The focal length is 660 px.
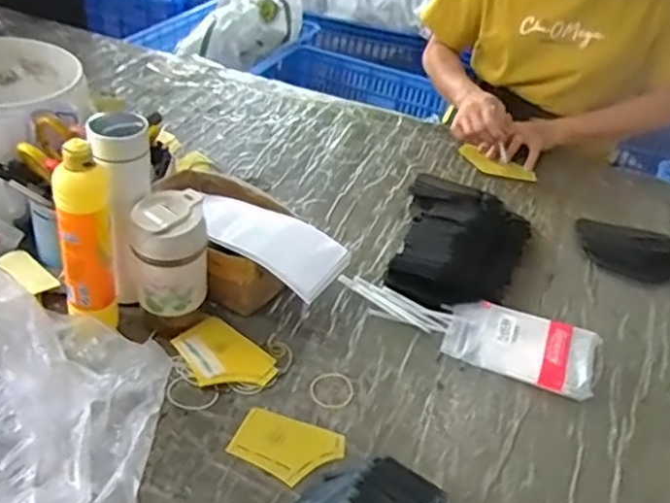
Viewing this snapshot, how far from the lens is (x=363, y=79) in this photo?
191.5cm

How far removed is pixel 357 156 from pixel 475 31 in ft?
1.135

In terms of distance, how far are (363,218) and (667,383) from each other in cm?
45.3

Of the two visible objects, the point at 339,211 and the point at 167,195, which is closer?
the point at 167,195

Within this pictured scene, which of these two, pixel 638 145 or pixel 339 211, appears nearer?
pixel 339 211

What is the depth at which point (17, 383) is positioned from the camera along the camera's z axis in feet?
1.790

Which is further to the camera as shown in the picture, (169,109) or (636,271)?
(169,109)

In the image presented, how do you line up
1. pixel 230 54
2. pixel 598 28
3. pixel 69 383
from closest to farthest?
pixel 69 383
pixel 598 28
pixel 230 54

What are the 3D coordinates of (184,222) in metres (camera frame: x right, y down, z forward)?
(-0.157, -0.030, 0.678)

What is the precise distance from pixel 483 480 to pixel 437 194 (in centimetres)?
50.5

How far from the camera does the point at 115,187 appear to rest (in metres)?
0.696

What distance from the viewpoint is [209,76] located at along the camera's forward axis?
4.290ft

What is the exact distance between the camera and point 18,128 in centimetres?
73.1

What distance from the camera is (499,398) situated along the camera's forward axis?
2.492 feet

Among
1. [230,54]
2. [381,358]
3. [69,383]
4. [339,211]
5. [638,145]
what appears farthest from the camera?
[638,145]

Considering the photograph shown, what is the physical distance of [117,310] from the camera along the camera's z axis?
74.6 centimetres

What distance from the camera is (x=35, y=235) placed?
79.4cm

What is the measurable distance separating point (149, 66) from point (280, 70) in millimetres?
685

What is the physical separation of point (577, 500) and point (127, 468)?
0.425 metres

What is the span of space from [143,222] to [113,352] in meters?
0.134

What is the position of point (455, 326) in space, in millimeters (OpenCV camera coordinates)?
(147, 92, 817)

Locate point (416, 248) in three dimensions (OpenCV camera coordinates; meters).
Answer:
(0.110, -0.005, 0.912)

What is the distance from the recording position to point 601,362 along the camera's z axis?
2.673 feet
